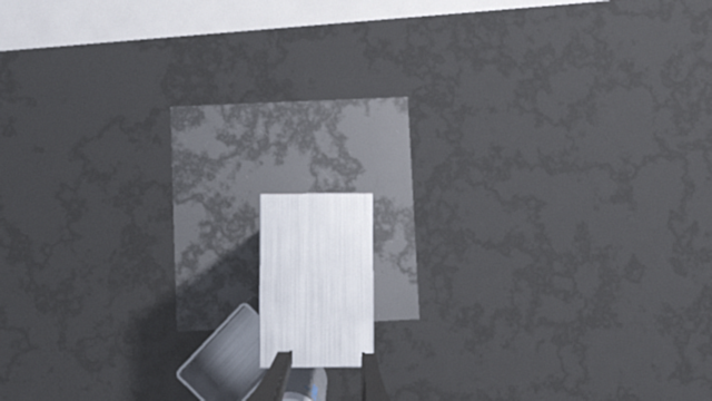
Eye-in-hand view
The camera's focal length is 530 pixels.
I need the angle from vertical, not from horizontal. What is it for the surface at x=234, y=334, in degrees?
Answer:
90°
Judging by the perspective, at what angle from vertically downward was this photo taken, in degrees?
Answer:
3°
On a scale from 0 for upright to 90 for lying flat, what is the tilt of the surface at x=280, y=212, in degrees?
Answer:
90°
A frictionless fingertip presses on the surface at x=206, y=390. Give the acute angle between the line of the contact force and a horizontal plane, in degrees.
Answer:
0°
